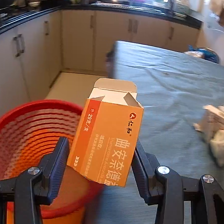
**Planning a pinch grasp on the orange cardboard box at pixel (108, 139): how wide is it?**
The orange cardboard box at pixel (108, 139) measures 0.044 m across.

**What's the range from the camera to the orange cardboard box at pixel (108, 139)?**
The orange cardboard box at pixel (108, 139) is at a depth of 0.102 m.

